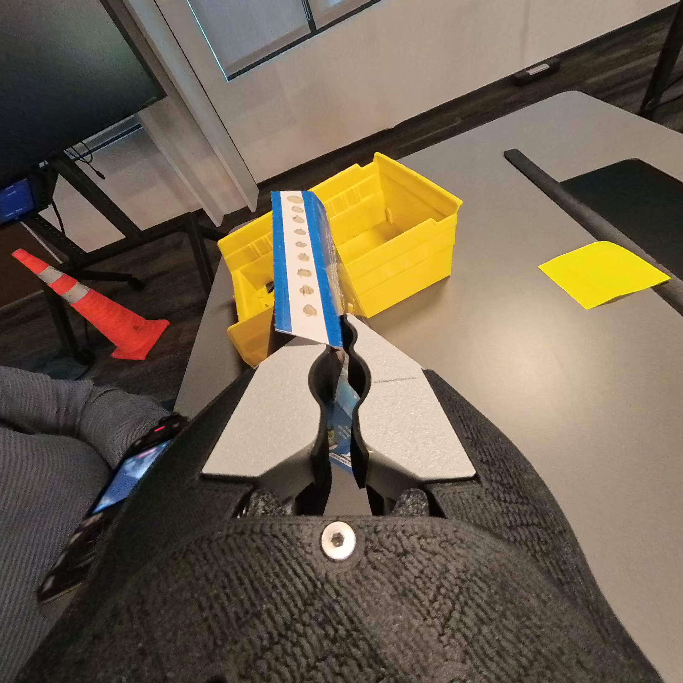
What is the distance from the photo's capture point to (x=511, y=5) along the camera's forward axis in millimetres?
1945

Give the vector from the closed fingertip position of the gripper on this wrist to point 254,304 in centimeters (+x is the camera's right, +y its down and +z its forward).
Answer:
(-13.8, -4.5, 30.3)

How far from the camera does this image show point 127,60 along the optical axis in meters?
0.98

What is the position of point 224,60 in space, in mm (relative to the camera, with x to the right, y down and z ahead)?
(-845, -2024, 2065)

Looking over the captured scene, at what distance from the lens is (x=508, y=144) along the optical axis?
1.662ft

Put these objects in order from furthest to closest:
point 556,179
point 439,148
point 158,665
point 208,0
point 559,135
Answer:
point 208,0 > point 439,148 > point 559,135 > point 556,179 > point 158,665

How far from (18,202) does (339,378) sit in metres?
1.87

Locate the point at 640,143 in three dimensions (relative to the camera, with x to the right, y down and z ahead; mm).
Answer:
(417, -276, 400)

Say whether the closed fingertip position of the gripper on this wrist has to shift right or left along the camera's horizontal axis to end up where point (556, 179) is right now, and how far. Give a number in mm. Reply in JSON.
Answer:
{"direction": "right", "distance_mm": 313}

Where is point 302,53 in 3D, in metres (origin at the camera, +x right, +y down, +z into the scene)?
(-0.278, -2.058, 2.046)

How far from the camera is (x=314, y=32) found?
1998 mm

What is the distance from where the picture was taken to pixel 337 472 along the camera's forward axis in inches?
11.06

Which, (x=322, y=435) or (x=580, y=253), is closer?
(x=322, y=435)

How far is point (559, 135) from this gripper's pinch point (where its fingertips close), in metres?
0.58

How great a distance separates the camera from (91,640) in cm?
4.0

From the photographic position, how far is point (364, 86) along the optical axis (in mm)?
2201

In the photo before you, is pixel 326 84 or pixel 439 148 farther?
pixel 326 84

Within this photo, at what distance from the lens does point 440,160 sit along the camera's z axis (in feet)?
1.82

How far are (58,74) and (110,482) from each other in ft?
5.04

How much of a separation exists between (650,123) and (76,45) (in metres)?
1.56

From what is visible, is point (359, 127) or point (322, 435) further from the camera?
point (359, 127)

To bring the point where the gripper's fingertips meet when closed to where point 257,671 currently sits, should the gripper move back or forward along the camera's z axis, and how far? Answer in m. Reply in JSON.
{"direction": "back", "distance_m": 0.116}

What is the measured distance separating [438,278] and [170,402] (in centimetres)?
149.4

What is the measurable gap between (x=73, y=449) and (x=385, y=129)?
9.684ft

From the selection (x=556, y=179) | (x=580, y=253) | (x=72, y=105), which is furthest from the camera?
(x=72, y=105)

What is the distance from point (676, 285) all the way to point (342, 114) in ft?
8.99

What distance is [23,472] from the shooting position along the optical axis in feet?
0.96
